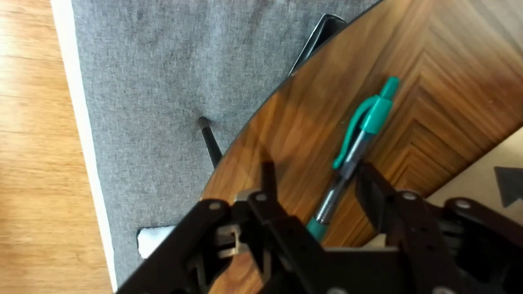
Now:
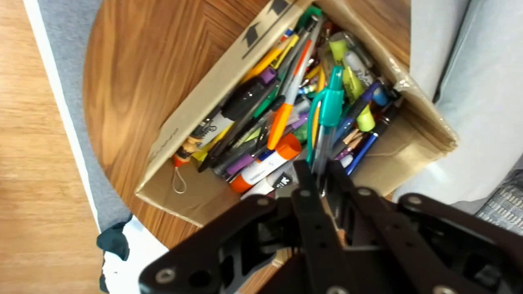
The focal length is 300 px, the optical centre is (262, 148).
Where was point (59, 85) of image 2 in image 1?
[94, 157]
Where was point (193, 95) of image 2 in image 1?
hidden
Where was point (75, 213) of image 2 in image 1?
[89, 280]
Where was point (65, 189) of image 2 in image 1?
[81, 254]
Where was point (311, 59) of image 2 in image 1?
out of view
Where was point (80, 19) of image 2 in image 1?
[128, 88]
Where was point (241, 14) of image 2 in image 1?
[469, 142]
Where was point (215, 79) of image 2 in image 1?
hidden
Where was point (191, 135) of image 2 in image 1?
out of view
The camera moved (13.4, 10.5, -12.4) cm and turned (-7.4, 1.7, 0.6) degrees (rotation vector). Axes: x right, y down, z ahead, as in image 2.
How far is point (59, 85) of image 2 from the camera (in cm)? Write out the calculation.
Same point in image 1: (94, 157)
Lens distortion: small
Corrected for the turn = (94, 157) rotated by (7.4, -1.7, -0.6) degrees = (81, 120)
Shift in y = 120 - 85 = 35 px
Pixels from centre = 120 - 148 = -28 px
Depth = (focal length * move down - pixels from centre * move ahead) / shift = (300 * 10.5 - (-28) * (-12.4)) / 35 = (3150 - 347.2) / 35 = 2802.8 / 35 = 80.1 cm
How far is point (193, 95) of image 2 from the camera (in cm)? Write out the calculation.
Same point in image 1: hidden, so can't triangulate
Depth: about 31.0 cm
